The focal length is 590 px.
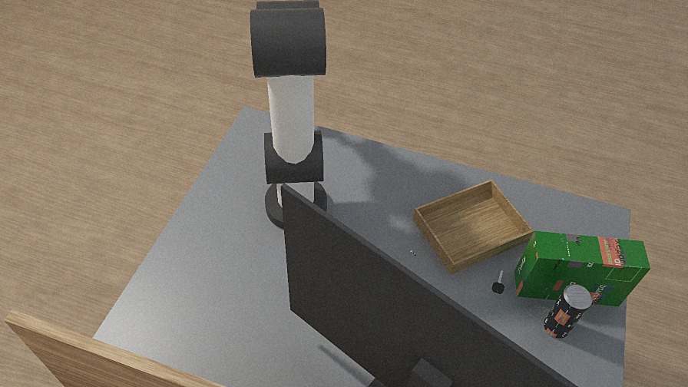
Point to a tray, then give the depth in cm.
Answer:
[471,226], 135.5 cm

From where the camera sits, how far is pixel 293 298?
1067 mm

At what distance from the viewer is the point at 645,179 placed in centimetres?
257.9

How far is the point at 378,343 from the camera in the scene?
0.937 metres

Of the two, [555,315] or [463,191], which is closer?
[555,315]

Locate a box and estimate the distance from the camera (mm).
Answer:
(580, 266), 1135 mm

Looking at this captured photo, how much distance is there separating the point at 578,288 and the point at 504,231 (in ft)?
0.871

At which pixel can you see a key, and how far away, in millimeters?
(498, 285), 1259 millimeters

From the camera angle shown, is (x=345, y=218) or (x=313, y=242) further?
(x=345, y=218)

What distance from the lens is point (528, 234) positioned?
4.288 feet

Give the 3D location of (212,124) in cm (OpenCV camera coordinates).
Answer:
(-60.4, -31.9, 270.0)

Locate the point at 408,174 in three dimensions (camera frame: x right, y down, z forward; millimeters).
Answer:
(158, -46, 1450)

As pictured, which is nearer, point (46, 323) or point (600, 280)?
point (46, 323)

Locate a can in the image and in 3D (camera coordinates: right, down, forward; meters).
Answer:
(567, 311), at (0.421, 0.222, 1.108)

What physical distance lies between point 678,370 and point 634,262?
1.187 metres

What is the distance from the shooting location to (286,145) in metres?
1.143

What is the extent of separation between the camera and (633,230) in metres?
2.402

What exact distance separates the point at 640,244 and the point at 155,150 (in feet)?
6.666

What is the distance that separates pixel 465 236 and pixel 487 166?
1.326 metres

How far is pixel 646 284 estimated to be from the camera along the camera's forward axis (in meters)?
2.244

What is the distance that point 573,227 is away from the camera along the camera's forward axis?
1.366 m
